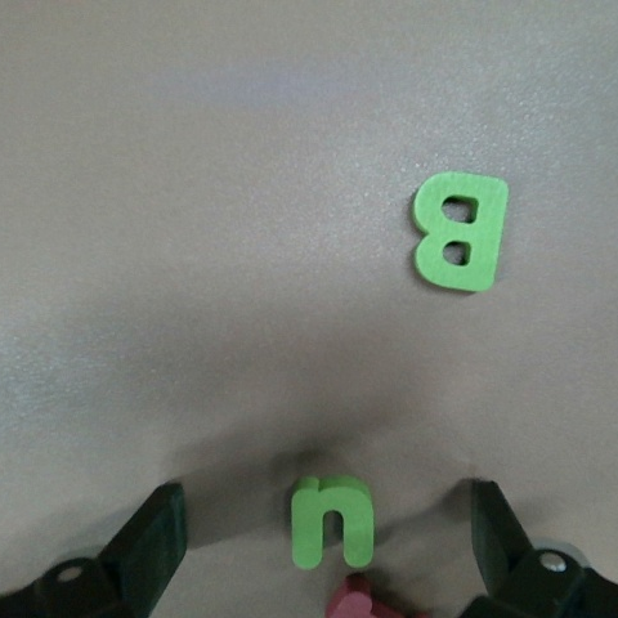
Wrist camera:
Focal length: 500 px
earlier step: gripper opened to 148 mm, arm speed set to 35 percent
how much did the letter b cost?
can't tell from the photo
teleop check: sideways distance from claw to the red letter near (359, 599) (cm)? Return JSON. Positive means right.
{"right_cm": 1.0}
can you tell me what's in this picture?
a gripper's two dark fingers are over a plain greyish surface with a couple of green toy letters and part of a reddish piece at the bottom edge.
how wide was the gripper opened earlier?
148 mm
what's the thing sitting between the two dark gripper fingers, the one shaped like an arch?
a green letter n
